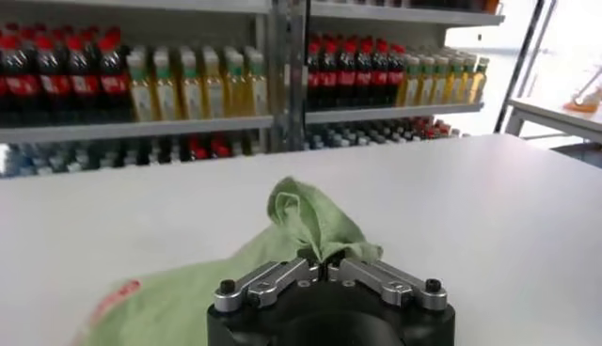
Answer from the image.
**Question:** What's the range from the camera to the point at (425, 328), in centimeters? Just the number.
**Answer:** 14.9

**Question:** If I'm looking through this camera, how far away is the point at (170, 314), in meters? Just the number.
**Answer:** 0.280

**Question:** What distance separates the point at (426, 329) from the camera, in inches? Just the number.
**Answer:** 5.9

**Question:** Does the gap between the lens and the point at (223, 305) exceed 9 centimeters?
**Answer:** yes

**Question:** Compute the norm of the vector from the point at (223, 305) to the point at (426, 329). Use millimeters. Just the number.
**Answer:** 100

